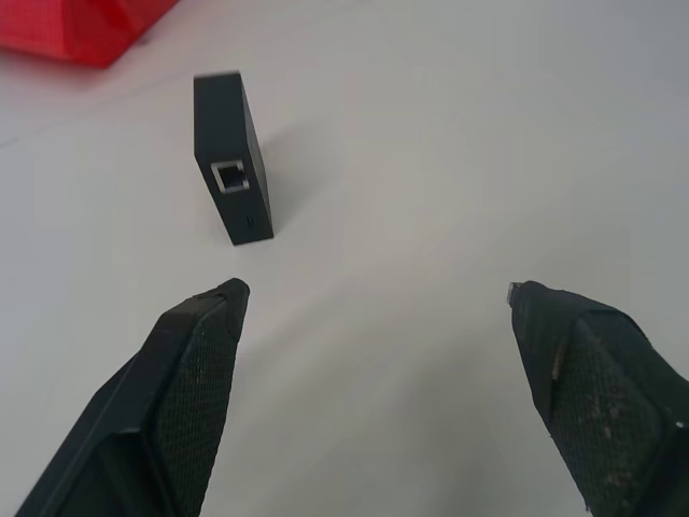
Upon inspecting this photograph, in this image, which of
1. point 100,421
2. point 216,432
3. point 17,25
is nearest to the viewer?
point 100,421

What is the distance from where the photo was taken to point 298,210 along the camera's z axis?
199 mm

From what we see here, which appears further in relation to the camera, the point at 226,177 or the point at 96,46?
the point at 96,46

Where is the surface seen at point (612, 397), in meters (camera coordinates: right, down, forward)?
(0.040, 0.021, 0.063)

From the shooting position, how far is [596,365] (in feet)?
0.218

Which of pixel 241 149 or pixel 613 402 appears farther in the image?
pixel 241 149

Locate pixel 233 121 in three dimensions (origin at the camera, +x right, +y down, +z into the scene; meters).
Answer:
(-0.042, -0.053, 0.161)

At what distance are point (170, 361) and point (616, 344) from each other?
6.9cm

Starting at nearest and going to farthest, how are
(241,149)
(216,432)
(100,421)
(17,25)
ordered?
(100,421)
(216,432)
(241,149)
(17,25)

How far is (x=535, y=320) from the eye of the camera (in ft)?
0.288

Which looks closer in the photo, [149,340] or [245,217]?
[149,340]

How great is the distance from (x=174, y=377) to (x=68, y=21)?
27.3cm

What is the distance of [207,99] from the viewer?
16.8cm

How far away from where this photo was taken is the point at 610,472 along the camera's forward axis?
6.3cm

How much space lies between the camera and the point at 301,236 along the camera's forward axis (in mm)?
192

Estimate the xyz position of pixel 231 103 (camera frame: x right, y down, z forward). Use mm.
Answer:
(-44, -61, 166)

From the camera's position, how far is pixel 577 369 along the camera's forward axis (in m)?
0.071

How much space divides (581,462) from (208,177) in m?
0.143

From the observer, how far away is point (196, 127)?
16.0 centimetres

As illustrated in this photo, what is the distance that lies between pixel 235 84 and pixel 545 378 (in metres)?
0.154

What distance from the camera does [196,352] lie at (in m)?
0.070

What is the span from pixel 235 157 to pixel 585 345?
12.8cm
